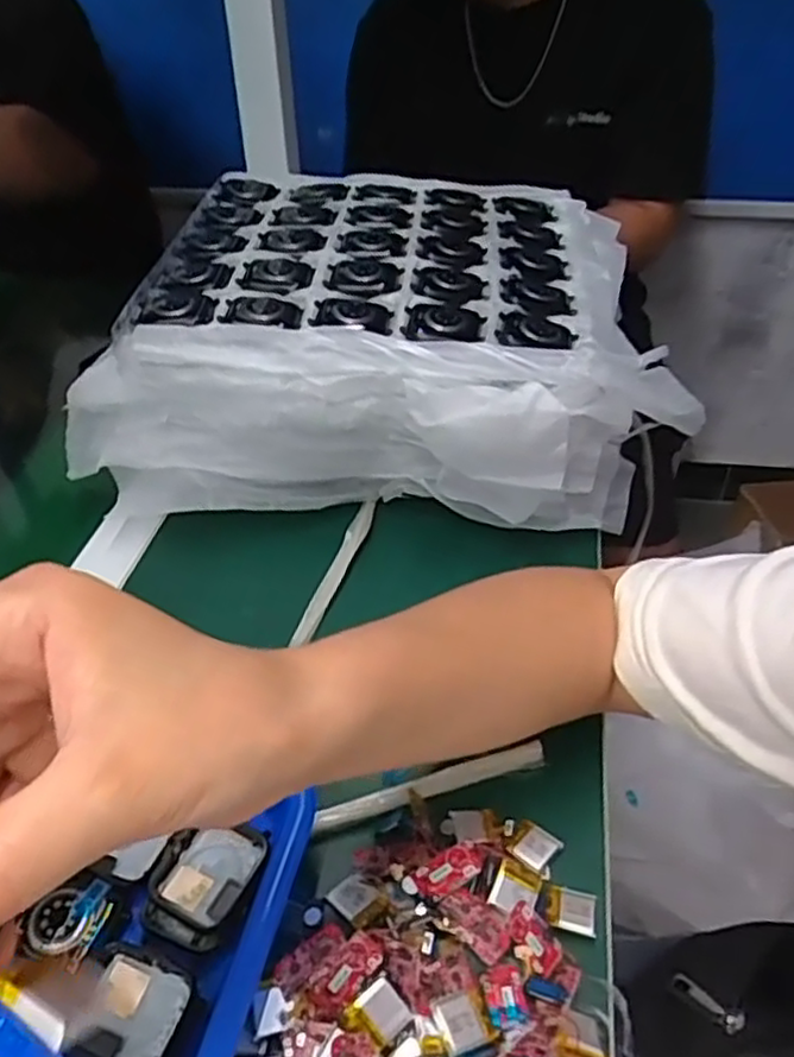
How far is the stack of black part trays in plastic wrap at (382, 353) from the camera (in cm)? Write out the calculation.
Opposite edges: (68, 389), (705, 417)
Actual span ≈ 44.2 cm
Span in pixels = √((705 - 68)² + (417 - 389)²) = 638 px
Focal length ≈ 770 px
Depth = focal length · actual span / span in pixels = 770 · 44.2 / 638 = 53.3 cm
